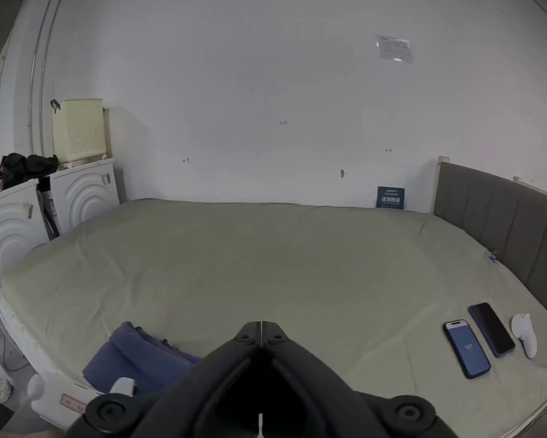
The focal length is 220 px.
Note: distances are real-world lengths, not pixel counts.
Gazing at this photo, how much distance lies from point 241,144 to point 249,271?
0.89 m

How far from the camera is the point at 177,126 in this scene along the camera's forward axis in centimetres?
124.5

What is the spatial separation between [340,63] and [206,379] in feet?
4.52

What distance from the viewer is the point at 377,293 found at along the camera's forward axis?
1.546 feet

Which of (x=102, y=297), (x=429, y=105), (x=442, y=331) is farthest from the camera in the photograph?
(x=429, y=105)

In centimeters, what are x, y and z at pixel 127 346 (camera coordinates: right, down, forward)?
(-23.9, 20.7, 25.9)

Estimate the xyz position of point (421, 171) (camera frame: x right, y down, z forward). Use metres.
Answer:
(0.901, -0.293, 1.102)

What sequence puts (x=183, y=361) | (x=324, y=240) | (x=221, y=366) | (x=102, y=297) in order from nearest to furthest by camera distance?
(x=221, y=366) < (x=183, y=361) < (x=102, y=297) < (x=324, y=240)

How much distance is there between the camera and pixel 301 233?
821 mm

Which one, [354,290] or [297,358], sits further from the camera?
[354,290]

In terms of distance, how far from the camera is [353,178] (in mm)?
1195

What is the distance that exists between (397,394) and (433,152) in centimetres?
131.7

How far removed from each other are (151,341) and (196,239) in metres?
0.49

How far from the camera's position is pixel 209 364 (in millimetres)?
67

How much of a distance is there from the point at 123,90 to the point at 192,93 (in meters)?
0.65

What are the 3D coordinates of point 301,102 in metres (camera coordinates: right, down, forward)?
(0.162, -0.655, 1.100)

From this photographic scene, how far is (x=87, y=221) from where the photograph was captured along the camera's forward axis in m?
0.95

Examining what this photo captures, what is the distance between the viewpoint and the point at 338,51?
3.151ft

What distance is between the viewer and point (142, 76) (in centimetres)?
114.0

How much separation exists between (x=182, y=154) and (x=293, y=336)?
1307 millimetres

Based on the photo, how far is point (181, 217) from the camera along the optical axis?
100.6 centimetres

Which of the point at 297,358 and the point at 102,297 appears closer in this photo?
the point at 297,358
